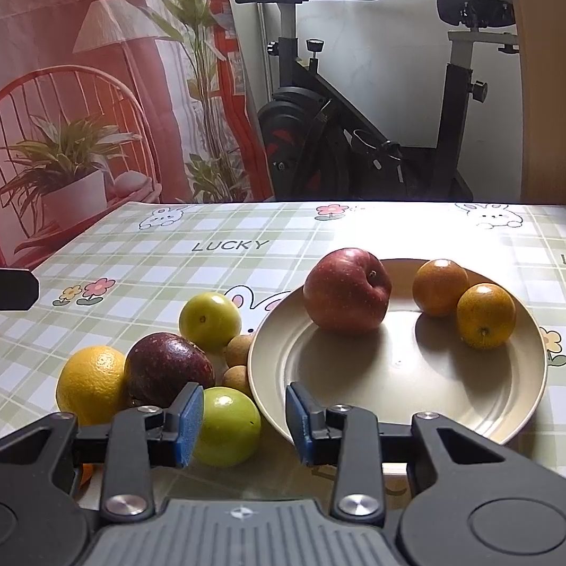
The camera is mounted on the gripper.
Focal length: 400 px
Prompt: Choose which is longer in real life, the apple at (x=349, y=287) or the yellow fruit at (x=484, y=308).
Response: The apple

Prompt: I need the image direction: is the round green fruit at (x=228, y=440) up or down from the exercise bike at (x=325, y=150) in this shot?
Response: Down

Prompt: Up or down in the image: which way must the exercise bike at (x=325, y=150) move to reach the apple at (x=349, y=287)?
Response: Down

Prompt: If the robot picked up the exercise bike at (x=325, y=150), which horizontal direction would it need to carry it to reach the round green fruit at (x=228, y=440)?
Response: Left

